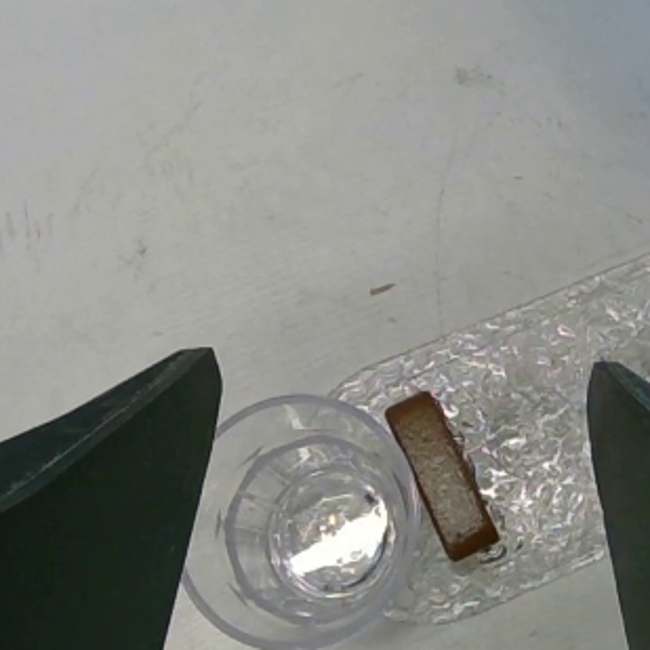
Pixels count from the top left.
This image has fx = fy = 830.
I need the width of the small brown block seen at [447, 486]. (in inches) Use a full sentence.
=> To fit around the small brown block seen at [447, 486], the fingers should spread 0.7 inches.
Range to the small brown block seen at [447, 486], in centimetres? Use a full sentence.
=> From where the picture was taken, the small brown block seen at [447, 486] is about 28.4 centimetres away.
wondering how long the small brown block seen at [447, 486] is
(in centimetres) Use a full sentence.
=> The longest measurement of the small brown block seen at [447, 486] is around 5.7 centimetres.
